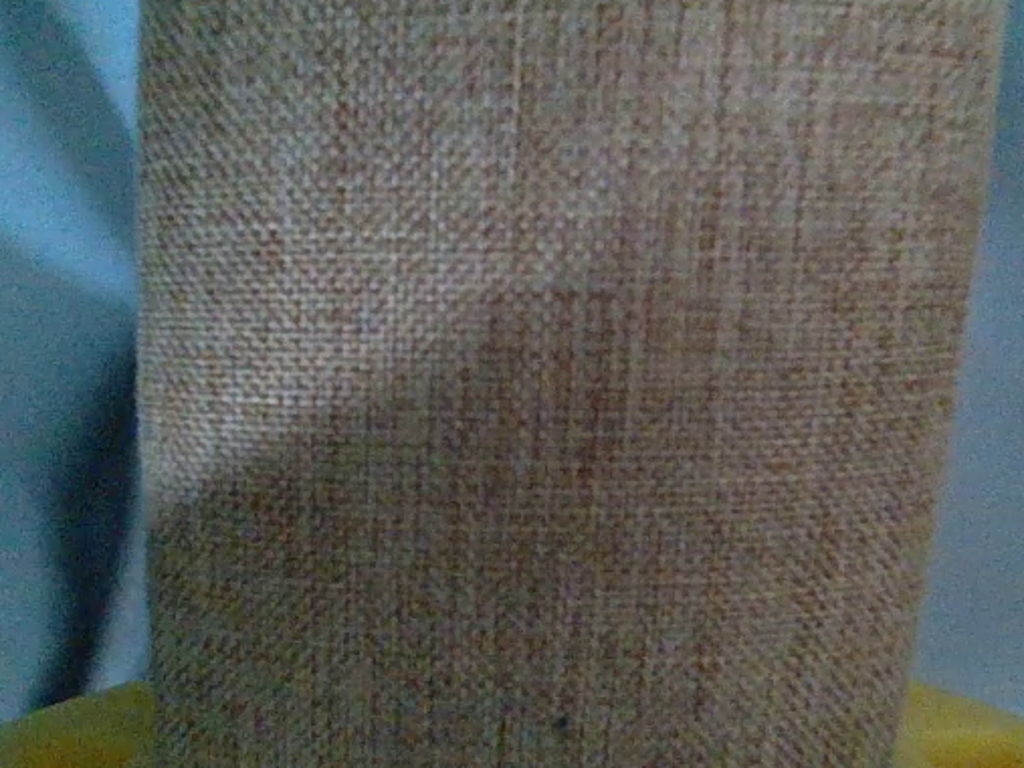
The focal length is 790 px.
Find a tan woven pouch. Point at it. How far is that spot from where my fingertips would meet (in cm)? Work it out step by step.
Where the fingertips would meet: pixel (524, 696), depth ~ 9.3 cm
Tan woven pouch: pixel (554, 366), depth ~ 5.5 cm
Ahead = object depth - fingertip depth = 5.5 - 9.3 = -3.8 cm
Right of the fingertips ~ 0.2 cm
Down from the fingertips ~ -3.7 cm
Straight-line distance = sqrt(ahead**2 + right**2 + down**2) = sqrt((-3.8)**2 + 0.2**2 + (-3.7)**2) = 5.3 cm
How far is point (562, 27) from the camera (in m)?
0.054
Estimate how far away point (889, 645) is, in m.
0.062
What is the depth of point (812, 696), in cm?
6.0
